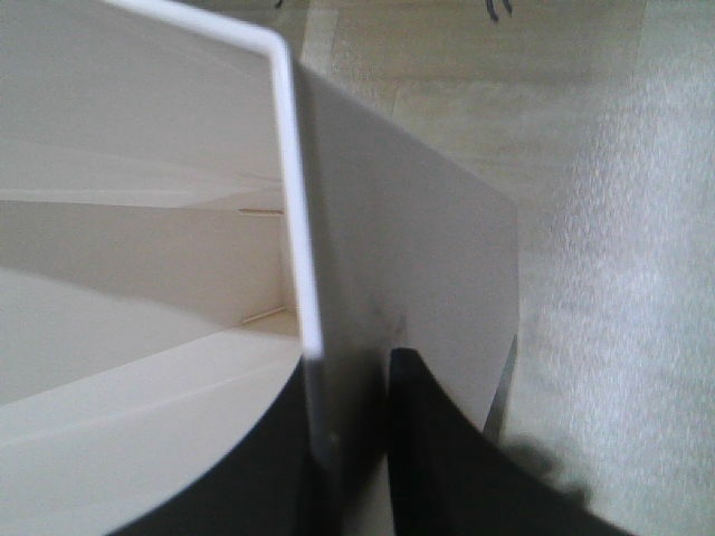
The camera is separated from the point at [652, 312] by 641 millimetres.
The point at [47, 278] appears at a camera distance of 374 millimetres.
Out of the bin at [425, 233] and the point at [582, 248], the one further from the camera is the point at [582, 248].
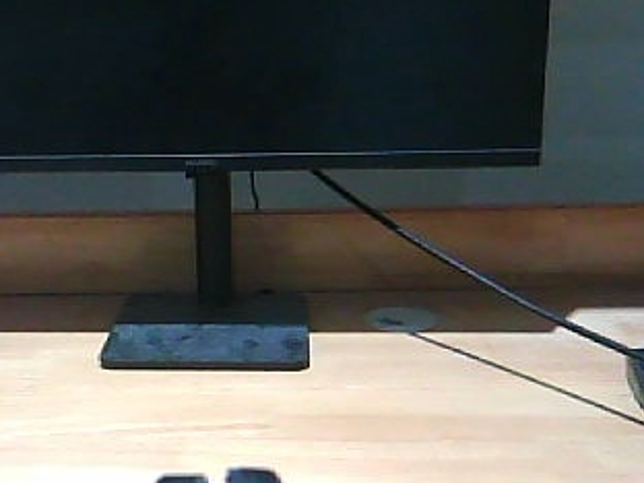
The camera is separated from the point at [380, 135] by 854 millimetres.
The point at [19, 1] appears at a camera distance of 804 millimetres.
